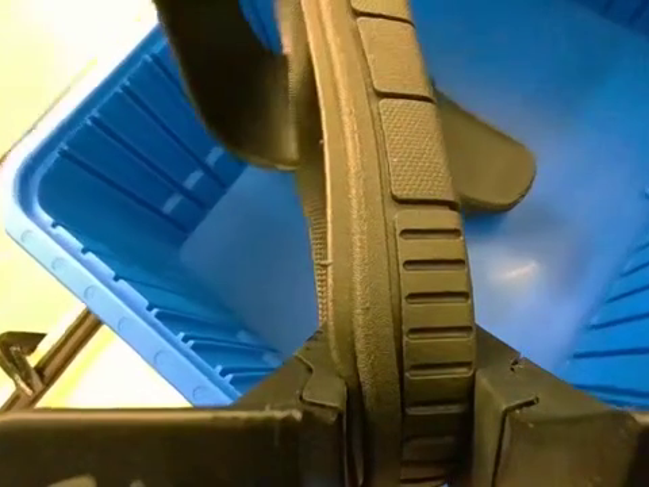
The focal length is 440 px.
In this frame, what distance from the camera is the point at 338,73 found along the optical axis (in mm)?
78

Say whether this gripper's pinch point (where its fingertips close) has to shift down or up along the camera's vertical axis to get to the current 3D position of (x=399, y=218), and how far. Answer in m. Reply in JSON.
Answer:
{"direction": "up", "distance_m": 0.024}

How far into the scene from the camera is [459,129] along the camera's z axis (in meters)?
0.404

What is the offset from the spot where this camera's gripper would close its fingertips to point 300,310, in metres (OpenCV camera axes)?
(-0.042, 0.047, 0.338)

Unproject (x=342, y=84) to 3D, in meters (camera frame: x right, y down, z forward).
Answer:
(0.003, -0.028, 0.077)

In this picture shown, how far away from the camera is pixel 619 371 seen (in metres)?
0.274

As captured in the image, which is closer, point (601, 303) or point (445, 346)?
point (445, 346)

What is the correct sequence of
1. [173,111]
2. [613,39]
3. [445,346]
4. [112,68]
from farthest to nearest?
1. [613,39]
2. [173,111]
3. [112,68]
4. [445,346]

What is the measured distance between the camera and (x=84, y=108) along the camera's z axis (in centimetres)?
32.9

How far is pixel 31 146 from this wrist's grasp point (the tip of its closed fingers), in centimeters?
31.9

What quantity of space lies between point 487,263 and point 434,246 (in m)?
0.389

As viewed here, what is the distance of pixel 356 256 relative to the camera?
7.1cm

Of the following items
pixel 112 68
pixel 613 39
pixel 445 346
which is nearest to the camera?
pixel 445 346

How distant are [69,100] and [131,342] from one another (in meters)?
0.187

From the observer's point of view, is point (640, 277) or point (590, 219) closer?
point (640, 277)

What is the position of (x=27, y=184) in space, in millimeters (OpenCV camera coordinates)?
(-204, -41, 318)

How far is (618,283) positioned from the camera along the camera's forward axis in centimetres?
39.7

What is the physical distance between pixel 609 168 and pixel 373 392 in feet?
1.560

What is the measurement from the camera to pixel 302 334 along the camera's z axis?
0.438 metres

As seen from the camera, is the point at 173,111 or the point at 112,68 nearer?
the point at 112,68

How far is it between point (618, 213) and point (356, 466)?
1.503 feet

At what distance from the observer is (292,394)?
2.46 inches

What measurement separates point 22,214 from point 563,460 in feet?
1.133

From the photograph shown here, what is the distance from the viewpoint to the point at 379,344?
0.222 feet

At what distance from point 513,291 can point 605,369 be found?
129 mm

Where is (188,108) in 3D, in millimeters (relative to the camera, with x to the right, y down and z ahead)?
(-118, -118, 393)

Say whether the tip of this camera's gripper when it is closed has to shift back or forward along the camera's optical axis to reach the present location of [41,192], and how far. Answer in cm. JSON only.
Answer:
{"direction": "forward", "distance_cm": 21.5}
